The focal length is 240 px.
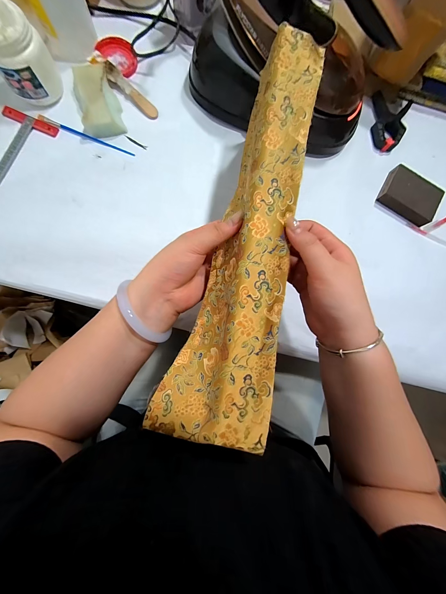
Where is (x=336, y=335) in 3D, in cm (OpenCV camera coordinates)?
(11.4, 3.9, 24.0)

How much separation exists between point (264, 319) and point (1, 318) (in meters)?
0.78

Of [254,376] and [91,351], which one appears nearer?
[254,376]

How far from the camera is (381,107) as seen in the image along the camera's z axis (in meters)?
0.45

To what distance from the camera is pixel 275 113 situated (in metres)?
0.25

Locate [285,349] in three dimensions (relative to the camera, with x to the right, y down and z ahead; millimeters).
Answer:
(105, 88, 404)

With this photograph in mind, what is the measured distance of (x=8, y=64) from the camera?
33.0 centimetres

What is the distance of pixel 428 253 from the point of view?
1.404 ft

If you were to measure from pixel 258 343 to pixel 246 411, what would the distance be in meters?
0.06

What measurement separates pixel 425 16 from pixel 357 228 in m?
0.30

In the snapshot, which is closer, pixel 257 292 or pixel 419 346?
pixel 257 292

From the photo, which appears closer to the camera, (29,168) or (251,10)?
(251,10)

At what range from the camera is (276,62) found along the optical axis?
257 millimetres

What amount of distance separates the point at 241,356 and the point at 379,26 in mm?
460

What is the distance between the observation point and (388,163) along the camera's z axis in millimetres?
457

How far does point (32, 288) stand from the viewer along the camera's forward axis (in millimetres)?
356

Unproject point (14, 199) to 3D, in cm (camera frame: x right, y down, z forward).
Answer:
(-32.3, -15.0, 37.0)

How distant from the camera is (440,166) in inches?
18.41

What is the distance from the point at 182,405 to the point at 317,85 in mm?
363

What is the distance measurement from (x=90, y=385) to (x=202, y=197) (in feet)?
1.07

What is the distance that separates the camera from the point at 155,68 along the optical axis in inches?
16.90

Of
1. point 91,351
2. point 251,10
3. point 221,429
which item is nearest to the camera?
point 221,429

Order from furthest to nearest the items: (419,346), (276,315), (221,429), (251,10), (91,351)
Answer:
(419,346), (251,10), (91,351), (276,315), (221,429)
